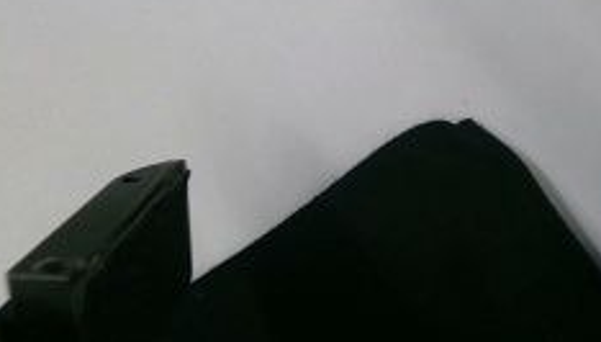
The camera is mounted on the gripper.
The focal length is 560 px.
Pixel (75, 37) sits 16.7 centimetres from the camera.
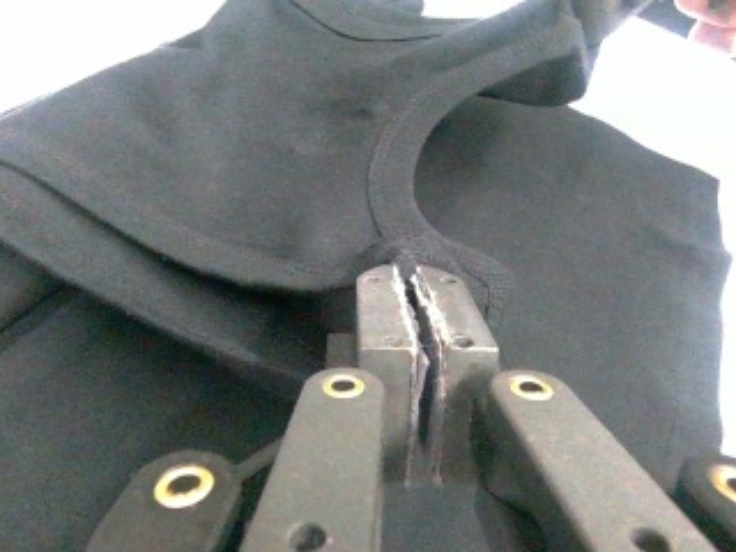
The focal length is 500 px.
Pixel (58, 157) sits 16.8 centimetres from the camera.
